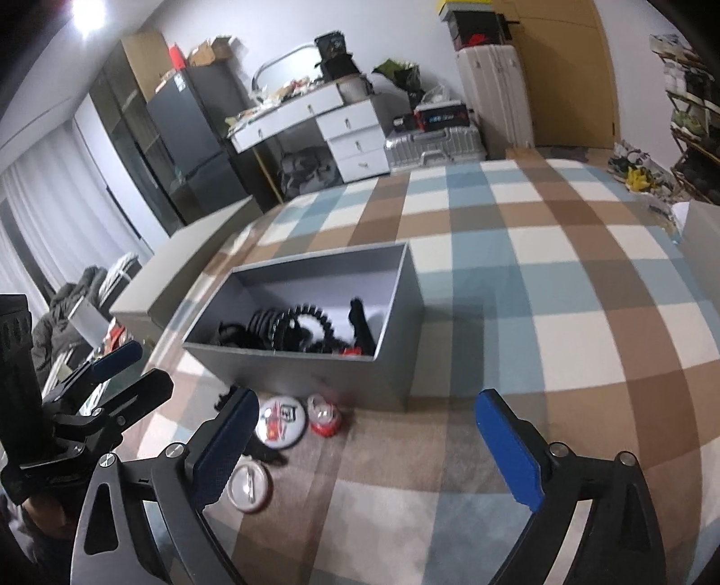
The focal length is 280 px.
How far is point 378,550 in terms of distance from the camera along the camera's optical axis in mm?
112

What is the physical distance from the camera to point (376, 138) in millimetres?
1344

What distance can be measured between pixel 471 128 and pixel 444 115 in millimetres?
134

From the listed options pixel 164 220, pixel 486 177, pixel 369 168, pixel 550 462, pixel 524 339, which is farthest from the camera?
pixel 164 220

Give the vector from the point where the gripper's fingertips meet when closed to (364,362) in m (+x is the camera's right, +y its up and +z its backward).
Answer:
(-0.003, 0.012, -0.004)

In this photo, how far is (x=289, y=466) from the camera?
0.17m

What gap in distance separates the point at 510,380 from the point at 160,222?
10.209 ft

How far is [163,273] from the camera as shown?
45.1 centimetres

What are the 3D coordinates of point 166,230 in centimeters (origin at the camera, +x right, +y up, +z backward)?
(-208.5, 84.5, -221.3)

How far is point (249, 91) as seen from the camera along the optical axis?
58.66 inches

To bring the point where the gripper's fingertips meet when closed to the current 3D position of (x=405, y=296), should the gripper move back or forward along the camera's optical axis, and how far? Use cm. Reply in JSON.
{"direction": "forward", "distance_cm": 4.5}

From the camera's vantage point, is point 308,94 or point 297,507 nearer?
point 297,507

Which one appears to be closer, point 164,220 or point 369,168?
point 369,168

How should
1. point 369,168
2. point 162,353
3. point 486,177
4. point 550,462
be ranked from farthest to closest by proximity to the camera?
point 369,168 > point 486,177 > point 162,353 > point 550,462

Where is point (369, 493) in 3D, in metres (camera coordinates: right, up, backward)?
(0.000, -0.107, -0.140)

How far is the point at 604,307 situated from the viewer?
0.16m

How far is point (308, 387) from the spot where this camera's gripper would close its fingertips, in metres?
0.06

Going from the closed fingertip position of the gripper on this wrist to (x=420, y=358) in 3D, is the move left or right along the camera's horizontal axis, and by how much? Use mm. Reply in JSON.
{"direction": "right", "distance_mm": 37}

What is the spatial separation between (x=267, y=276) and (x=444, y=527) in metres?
0.25

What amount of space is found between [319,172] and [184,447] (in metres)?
1.97

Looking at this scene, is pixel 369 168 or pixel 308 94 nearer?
pixel 308 94

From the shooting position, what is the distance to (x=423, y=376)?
18.5 cm

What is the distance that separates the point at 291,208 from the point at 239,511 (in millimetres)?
520

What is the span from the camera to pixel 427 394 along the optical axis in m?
0.17

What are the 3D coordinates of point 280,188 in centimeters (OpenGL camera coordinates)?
(-66.1, 93.0, -185.6)

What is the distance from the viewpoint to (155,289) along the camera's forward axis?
15.99 inches
